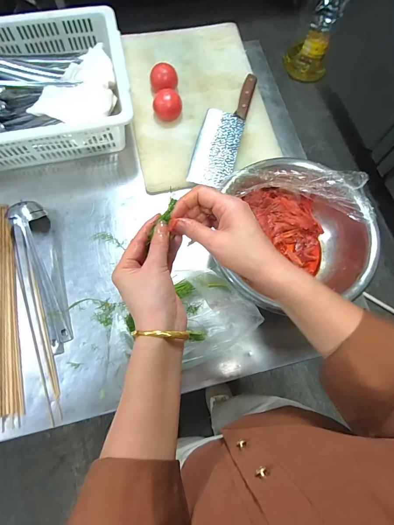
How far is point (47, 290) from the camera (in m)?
0.51
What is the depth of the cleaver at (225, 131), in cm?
64.8
